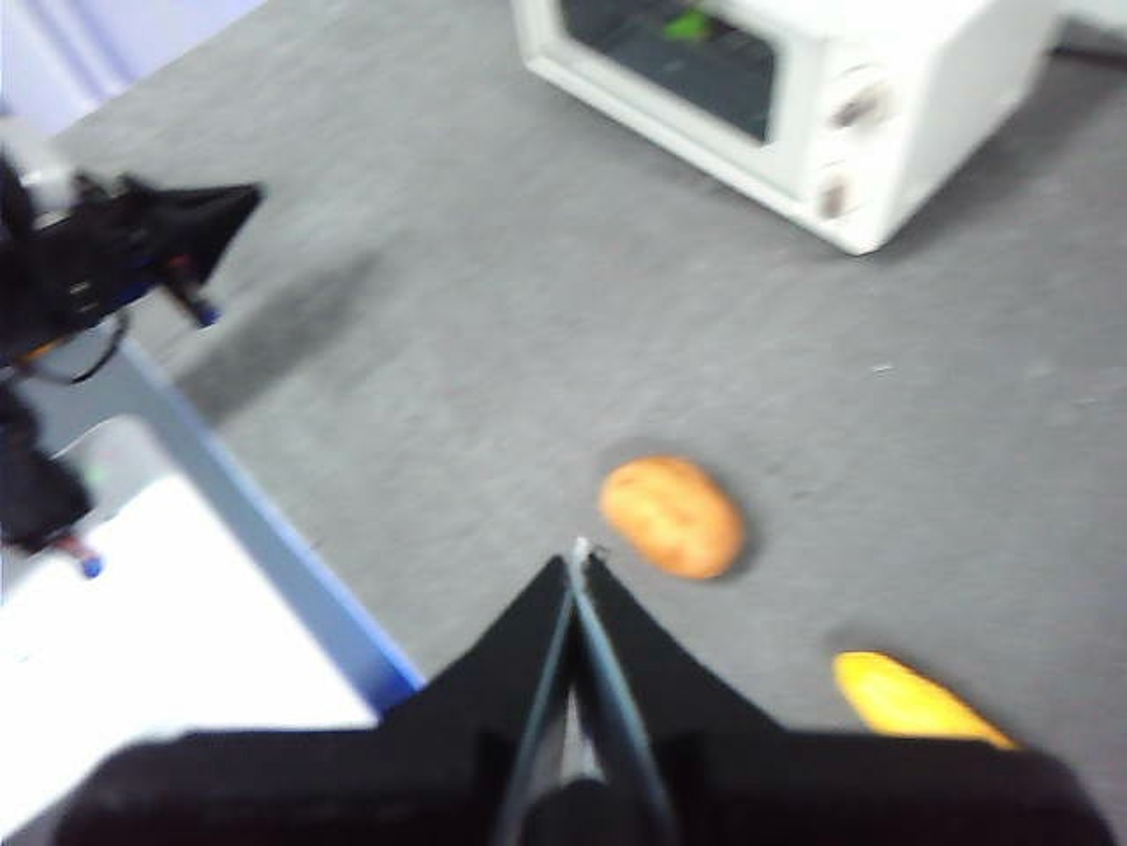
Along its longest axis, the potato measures 9.2 centimetres.
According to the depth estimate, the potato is 47.0 centimetres from the camera.
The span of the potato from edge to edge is 6.4 centimetres.
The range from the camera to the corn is 42.5 centimetres.
